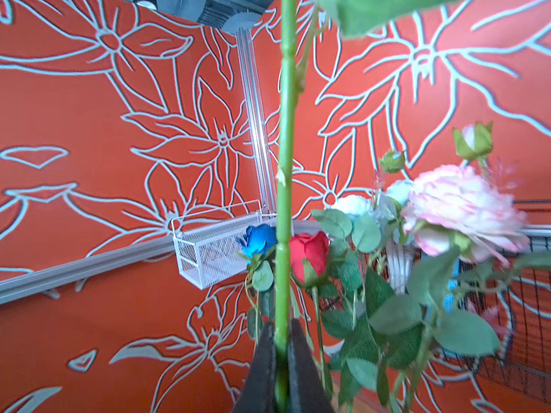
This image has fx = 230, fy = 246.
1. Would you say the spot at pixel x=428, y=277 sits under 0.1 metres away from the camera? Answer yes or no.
no
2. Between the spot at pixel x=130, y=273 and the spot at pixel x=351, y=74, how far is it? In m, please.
0.605
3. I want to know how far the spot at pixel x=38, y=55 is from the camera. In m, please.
0.426
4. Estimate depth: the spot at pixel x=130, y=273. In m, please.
0.512
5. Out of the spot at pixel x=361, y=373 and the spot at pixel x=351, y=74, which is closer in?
spot at pixel x=361, y=373
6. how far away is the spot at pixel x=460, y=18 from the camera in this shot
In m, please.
0.311
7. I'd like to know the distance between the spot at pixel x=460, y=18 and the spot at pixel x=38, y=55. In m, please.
0.705
